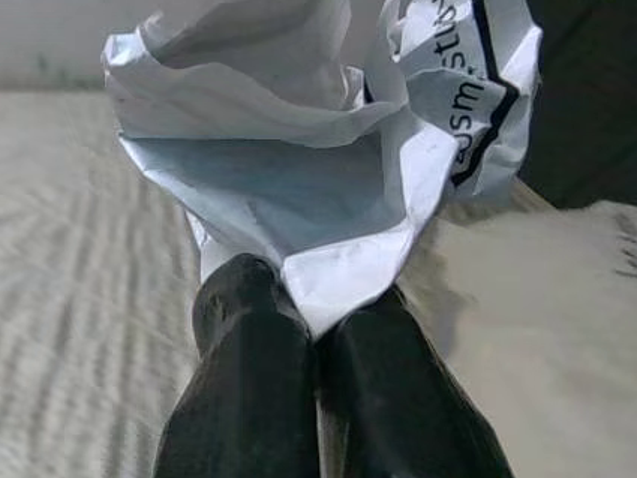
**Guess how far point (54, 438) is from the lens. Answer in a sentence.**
The camera is separated from point (54, 438) by 51.6 cm.

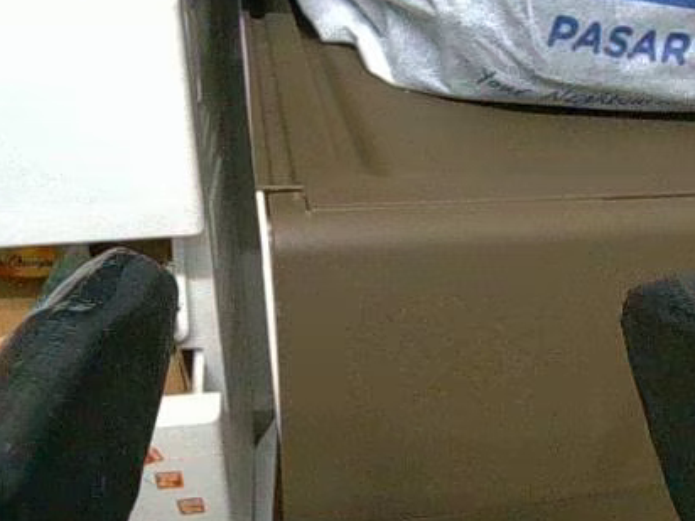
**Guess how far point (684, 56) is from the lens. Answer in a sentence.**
The camera is separated from point (684, 56) by 30.4 cm.

